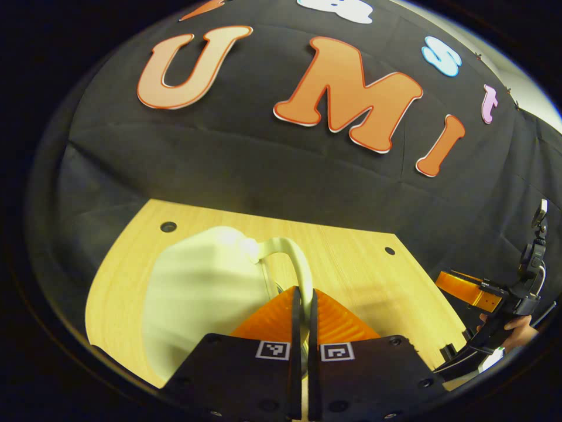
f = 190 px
The surface at (183, 108) appears at a camera distance of 38.6cm.
The surface at (162, 240) appears at a camera distance of 48.3cm.
The surface at (373, 164) appears at a camera distance of 54.0cm.
The surface at (322, 81) appears at a camera distance of 35.8cm.
